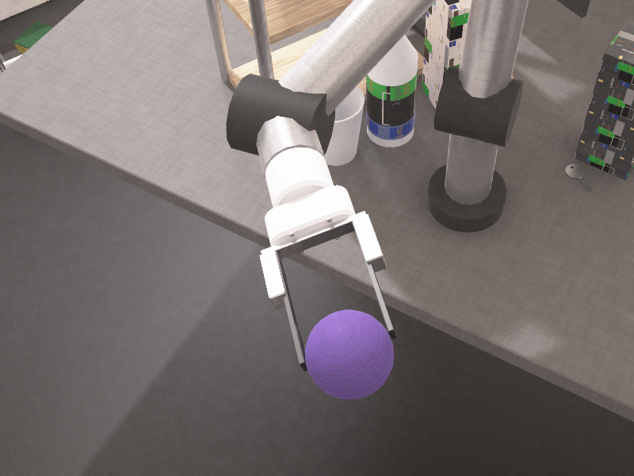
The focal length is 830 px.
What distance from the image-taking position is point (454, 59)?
1099 mm

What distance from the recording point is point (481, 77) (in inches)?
35.40

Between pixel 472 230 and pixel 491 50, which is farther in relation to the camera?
pixel 472 230

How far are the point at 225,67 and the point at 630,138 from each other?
582 millimetres

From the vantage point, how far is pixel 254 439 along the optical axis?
1866mm

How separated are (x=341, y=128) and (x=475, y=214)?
206mm

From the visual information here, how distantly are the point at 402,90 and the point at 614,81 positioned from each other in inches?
10.24

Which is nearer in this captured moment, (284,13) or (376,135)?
(284,13)

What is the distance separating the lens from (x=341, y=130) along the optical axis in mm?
1079

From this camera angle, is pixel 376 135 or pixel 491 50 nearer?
pixel 491 50

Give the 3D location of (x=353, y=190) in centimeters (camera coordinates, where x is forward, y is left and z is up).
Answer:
(112.1, -4.9, 6.5)

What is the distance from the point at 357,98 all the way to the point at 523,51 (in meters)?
0.318

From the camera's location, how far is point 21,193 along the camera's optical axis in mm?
2340

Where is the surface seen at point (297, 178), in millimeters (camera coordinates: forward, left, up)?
(709, 17, 51)

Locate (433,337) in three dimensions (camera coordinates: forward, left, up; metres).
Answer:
(1.991, -0.282, -0.240)

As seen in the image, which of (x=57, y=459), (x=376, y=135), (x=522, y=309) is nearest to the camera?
(x=522, y=309)

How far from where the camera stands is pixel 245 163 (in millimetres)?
1162

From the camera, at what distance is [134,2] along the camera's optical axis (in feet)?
4.556

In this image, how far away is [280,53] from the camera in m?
1.273

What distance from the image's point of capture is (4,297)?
2.136 metres

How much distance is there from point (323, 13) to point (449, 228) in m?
0.320

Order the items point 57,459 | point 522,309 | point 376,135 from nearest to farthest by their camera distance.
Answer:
1. point 522,309
2. point 376,135
3. point 57,459

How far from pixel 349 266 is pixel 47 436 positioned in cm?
115.9
